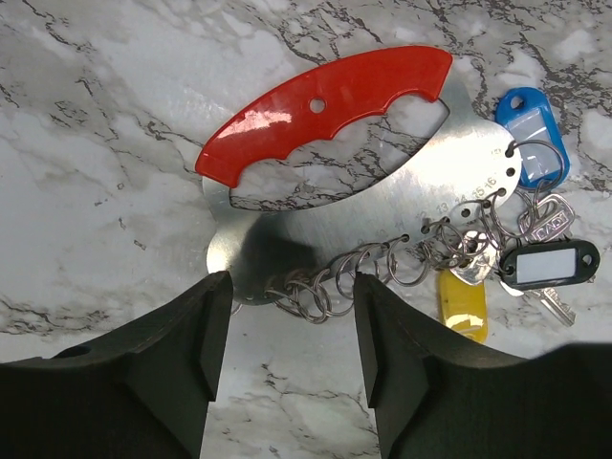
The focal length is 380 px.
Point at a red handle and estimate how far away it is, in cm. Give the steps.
Position in the image: (358, 86)
Endpoints: (197, 161), (447, 52)
Apparent size = √((447 − 197)² + (161 − 52)²) = 273 px
True size ≈ 11.7 cm
Distance from the camera = focal length × true size ÷ apparent size = 380 × 11.7 ÷ 273 = 16.3 cm
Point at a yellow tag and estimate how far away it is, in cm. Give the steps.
Position in the image: (462, 300)
Endpoints: (440, 308), (484, 305)
Apparent size = √((484 − 440)² + (308 − 305)²) = 44 px
True size ≈ 2.2 cm
Distance from the camera = focal length × true size ÷ apparent size = 380 × 2.2 ÷ 44 = 19.0 cm
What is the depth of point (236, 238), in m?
0.177
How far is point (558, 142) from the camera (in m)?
0.166
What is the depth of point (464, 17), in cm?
15.6
